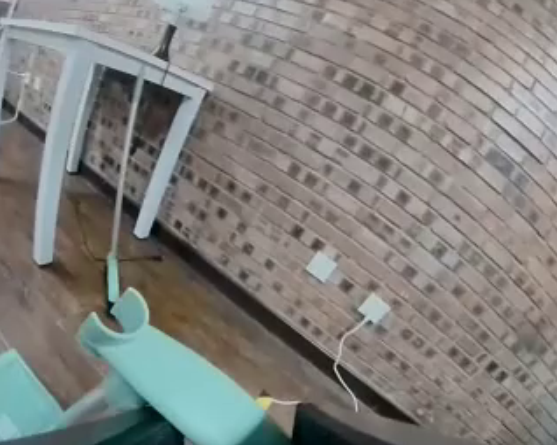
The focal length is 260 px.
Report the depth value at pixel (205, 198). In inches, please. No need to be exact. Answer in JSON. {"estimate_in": 44}
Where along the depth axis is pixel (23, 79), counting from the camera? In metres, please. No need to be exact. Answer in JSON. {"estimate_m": 1.53}
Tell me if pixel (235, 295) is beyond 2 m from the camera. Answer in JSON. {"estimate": false}
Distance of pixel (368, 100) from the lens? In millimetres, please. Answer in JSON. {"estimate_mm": 892}
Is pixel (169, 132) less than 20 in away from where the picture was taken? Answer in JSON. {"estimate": false}
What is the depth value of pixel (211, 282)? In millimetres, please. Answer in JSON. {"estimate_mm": 1168}
